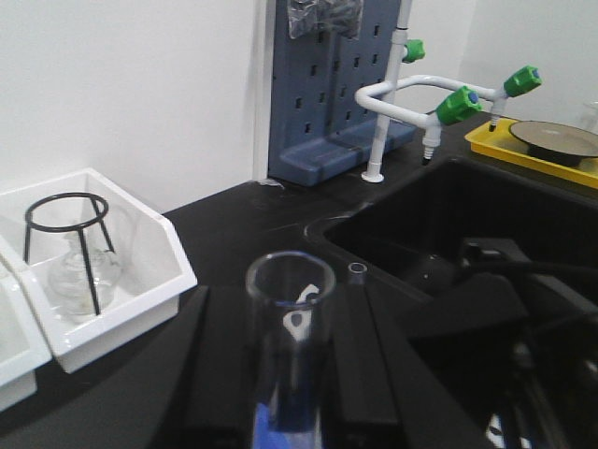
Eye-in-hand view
Guess how far the surface at (35, 241) is from the lens. (Unit: cm) Roughly is fine. Number only. 50
Guess how far the surface at (114, 60) is from the lens. (Unit: cm) Roughly is fine. Number only. 60
Guess how far the surface at (190, 413) is from the lens. (Unit: cm) Roughly is fine. Number only. 8
Guess how far the surface at (247, 216) is from the lens. (Unit: cm) Roughly is fine. Number only. 78
Guess how far the surface at (174, 267) is from the lens. (Unit: cm) Roughly is fine. Number only. 52
Guess how far the surface at (401, 163) is from the lens. (Unit: cm) Roughly is fine. Number only. 103
What's the spatial distance between the surface at (190, 413) and the surface at (247, 216)? (Unit: cm) Roughly is fine. Number only. 70
Distance of the surface at (320, 278) relative to the surface at (114, 60)? (Unit: cm) Roughly is fine. Number only. 58
